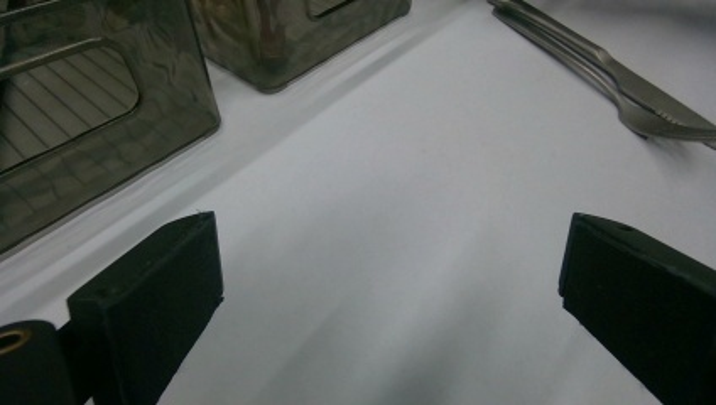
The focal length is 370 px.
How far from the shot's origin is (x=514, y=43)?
0.868 ft

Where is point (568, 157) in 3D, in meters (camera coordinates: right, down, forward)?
(0.111, -0.024, 0.193)

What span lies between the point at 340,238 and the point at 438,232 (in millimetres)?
43

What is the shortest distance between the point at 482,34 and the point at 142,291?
0.281 metres

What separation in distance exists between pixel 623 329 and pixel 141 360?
0.298ft

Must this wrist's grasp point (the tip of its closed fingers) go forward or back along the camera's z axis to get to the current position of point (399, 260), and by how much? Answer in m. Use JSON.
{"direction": "forward", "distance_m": 0.038}

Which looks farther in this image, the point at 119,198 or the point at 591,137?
the point at 591,137

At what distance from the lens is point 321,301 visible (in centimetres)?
14.0

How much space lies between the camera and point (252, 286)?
142mm

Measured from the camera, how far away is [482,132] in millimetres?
203

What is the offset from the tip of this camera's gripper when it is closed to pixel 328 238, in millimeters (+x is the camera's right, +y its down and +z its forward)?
(-22, 8, 43)

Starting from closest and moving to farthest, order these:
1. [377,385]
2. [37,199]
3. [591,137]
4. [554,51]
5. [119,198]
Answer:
[377,385]
[37,199]
[119,198]
[591,137]
[554,51]

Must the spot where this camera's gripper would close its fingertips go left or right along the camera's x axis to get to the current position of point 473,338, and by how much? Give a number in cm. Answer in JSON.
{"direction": "right", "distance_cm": 3.3}

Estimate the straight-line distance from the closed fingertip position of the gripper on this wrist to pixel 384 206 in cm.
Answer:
5.5

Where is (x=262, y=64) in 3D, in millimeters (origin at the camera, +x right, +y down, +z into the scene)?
(-53, -76, 201)

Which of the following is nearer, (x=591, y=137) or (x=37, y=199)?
(x=37, y=199)

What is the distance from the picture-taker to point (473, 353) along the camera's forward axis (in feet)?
0.426

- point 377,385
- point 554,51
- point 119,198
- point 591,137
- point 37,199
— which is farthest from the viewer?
point 554,51

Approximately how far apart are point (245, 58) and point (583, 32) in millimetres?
251

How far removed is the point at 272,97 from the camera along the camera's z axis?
0.214 meters

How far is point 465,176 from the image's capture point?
0.597 feet

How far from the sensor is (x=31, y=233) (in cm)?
14.8

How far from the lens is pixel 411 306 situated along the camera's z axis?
140 mm

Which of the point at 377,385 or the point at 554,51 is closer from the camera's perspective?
the point at 377,385

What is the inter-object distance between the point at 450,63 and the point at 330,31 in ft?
0.270

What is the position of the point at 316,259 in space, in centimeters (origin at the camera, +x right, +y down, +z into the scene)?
(-1.7, 2.3, 15.1)

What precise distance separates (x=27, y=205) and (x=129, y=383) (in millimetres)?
125
